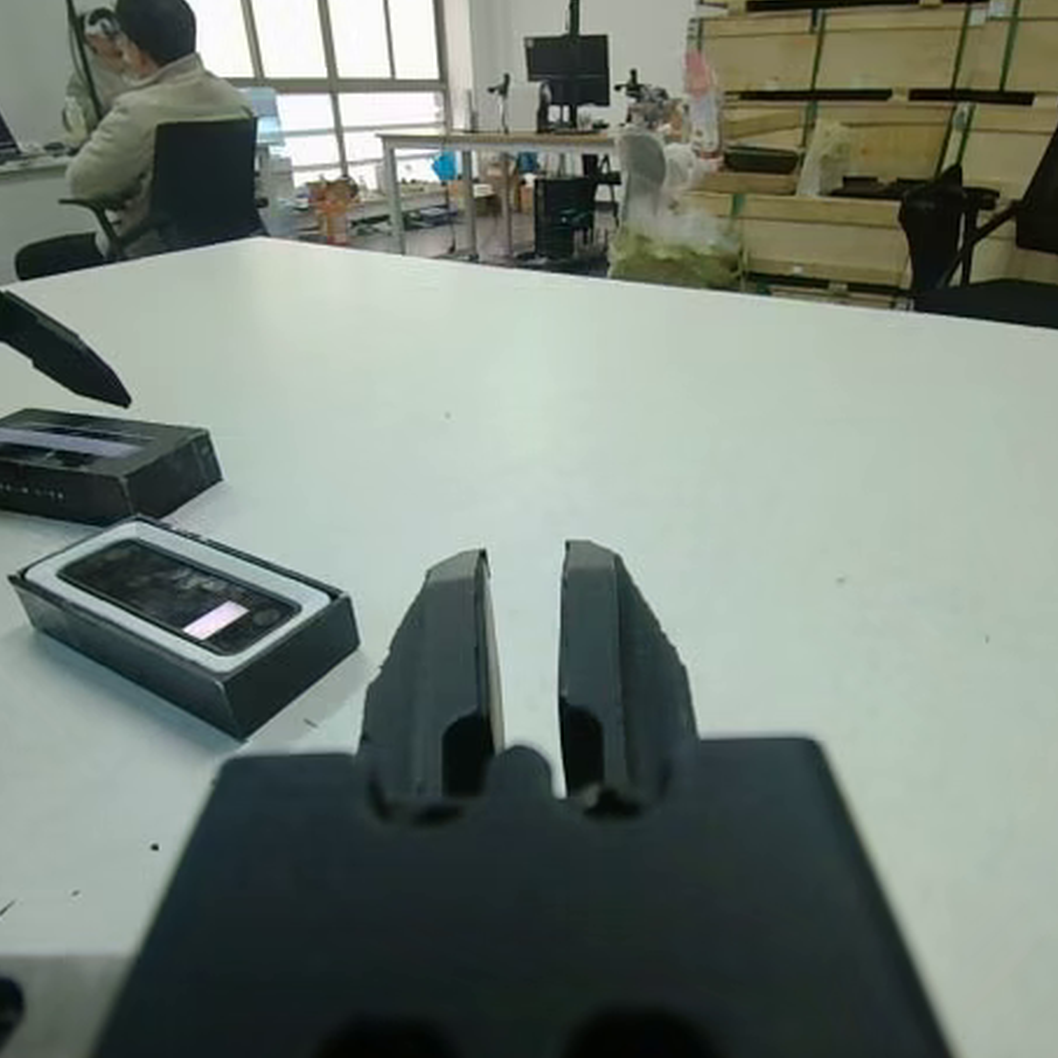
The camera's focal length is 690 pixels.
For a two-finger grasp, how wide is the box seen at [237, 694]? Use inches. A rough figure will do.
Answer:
2 inches.
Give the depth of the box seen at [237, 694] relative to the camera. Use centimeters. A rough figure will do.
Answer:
19 centimeters.
